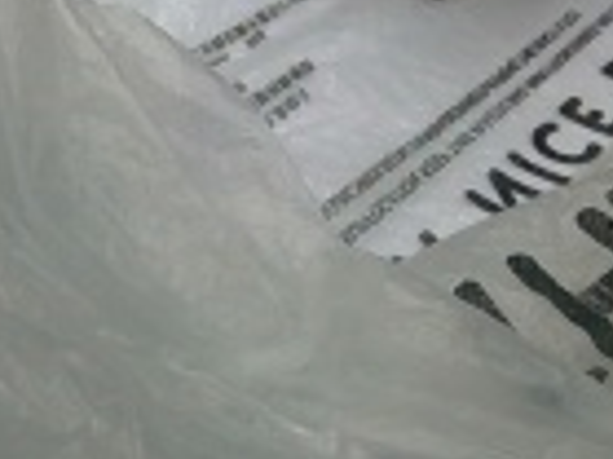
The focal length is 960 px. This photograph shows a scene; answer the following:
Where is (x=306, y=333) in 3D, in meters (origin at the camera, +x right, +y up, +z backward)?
(0.000, -0.013, -0.127)

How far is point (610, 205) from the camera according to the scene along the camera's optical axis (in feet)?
0.550

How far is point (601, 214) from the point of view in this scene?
6.56 inches

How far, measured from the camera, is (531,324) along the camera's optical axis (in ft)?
0.483

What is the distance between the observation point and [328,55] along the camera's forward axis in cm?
22.7

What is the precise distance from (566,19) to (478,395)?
0.516 ft

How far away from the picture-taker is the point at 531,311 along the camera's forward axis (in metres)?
0.149

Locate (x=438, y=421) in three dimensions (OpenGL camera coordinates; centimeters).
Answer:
(1.6, -2.4, -12.2)

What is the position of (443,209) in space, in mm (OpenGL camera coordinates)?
(28, 4, -202)

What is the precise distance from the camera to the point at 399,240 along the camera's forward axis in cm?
19.4

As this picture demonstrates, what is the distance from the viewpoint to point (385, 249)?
19.1cm

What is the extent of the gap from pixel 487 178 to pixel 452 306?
0.087 m

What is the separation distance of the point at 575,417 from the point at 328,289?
0.113ft

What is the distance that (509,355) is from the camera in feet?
0.401

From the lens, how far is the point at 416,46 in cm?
23.5
